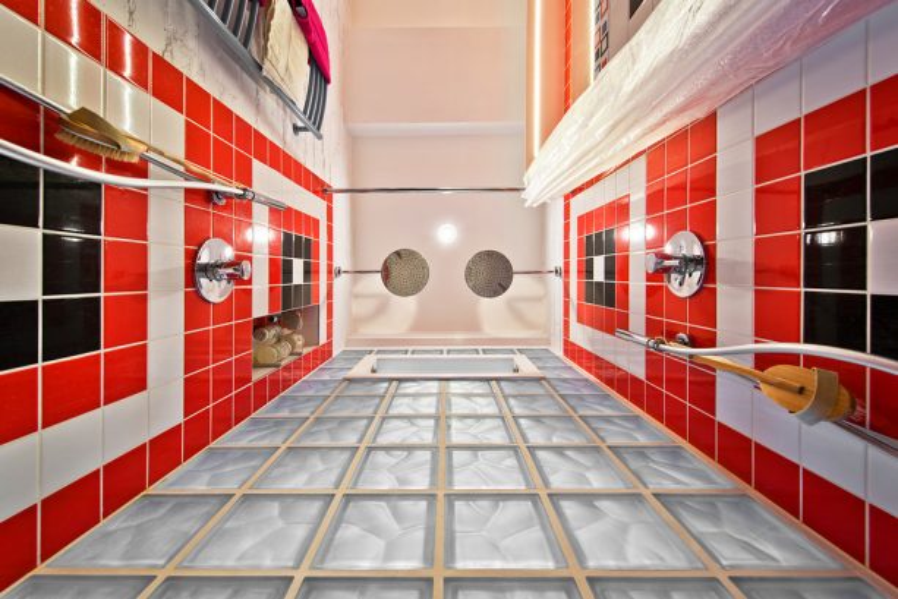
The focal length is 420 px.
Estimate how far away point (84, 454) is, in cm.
60.9
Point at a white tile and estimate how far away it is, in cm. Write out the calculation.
Position in the image: (835, 68)
Edges: (804, 113), (865, 24)
Size in pixels = √((865 - 804)² + (113 - 24)²) = 108 px
True size ≈ 14.7 cm
Depth = focal length · true size / size in pixels = 420 · 14.7 / 108 = 57.2 cm
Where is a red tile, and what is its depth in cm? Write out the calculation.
Position in the image: (69, 513)
Edges: (41, 558), (98, 470)
Size in pixels = √((98 - 41)² + (558 - 470)²) = 105 px
True size ≈ 14.7 cm
Depth = focal length · true size / size in pixels = 420 · 14.7 / 105 = 58.8 cm
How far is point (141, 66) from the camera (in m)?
0.69
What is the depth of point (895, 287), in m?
0.51
